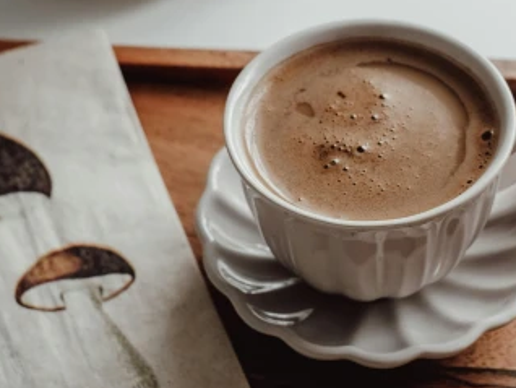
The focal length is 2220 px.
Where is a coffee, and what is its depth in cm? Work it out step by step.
Pixel: (369, 129)
Edges: (245, 129), (495, 132)
Size in the image = sqrt((495 - 245)**2 + (132 - 129)**2) = 250 px
Actual size ~ 7.5 cm
Depth = focal length * actual size / size in the image = 2220 * 7.5 / 250 = 66.6 cm
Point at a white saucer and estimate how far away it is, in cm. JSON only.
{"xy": [375, 322], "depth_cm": 67.0}
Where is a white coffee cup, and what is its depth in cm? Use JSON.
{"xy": [419, 232], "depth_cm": 64.2}
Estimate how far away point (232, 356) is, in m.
0.665
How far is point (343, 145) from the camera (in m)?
0.664
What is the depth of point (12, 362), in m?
0.664
